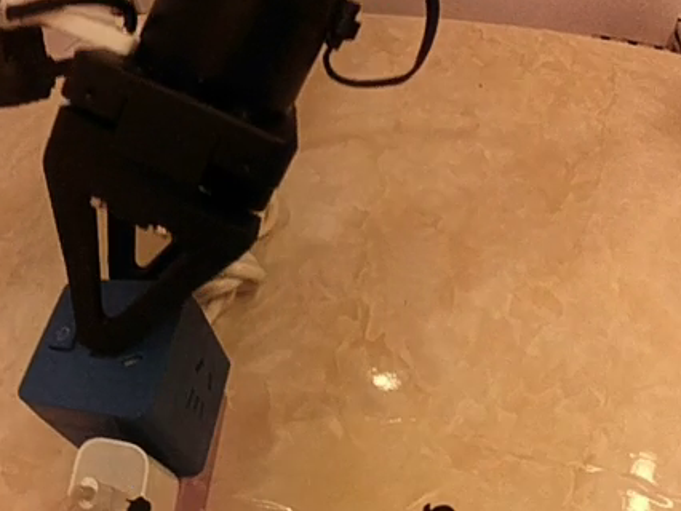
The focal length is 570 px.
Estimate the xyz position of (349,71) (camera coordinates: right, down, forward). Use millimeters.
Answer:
(10, -164, 485)

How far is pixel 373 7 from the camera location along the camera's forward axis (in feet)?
2.02

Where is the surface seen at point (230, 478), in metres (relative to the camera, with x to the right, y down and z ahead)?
(-0.049, 0.104, 0.246)

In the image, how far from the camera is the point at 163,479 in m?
0.19

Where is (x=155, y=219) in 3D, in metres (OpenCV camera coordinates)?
(-0.054, -0.011, 0.160)

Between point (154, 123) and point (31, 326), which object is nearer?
point (154, 123)

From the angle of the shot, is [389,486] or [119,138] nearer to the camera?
[119,138]

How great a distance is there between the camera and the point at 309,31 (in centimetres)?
15.6

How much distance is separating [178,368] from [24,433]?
0.479 ft

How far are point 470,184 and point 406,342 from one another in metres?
0.13

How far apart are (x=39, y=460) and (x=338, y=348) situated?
0.17 m

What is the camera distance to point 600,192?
0.35 m

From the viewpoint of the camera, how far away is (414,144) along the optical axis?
0.40 meters

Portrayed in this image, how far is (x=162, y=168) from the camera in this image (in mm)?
143

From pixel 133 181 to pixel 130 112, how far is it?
0.03 m

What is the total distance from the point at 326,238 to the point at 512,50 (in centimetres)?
28.3

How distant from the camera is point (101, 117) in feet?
0.48

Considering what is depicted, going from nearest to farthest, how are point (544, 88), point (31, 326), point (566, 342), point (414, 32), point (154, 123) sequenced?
point (154, 123), point (566, 342), point (31, 326), point (544, 88), point (414, 32)

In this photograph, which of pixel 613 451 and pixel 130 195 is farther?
pixel 613 451

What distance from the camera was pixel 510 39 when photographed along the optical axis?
1.644 ft

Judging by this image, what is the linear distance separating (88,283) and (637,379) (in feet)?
0.83

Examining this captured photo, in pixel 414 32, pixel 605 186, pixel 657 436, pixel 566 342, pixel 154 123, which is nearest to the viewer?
pixel 154 123

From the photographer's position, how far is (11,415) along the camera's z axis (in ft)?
0.91
